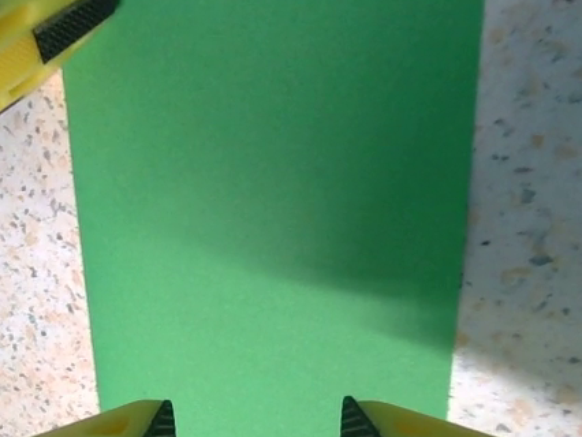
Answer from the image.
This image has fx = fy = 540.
Q: Compute the norm of the vector from point x=135, y=103 to point x=242, y=320. (Unit: inches)
A: Approximately 2.3 inches.
Q: depth check: point x=174, y=402 vs point x=481, y=88, which is farther
A: Point x=174, y=402.
Q: which is deeper point x=243, y=380 or point x=569, y=355
A: Point x=243, y=380.
Q: How far is point x=242, y=320 from where the picture was taken in inches?
A: Approximately 5.1 inches.
Q: Estimate how far from the lens point x=135, y=103 is. (Unit: inches)
A: Approximately 4.9 inches.
Q: what is distance of point x=165, y=266 to the camera
(Unit: inches)
A: Approximately 5.3 inches.
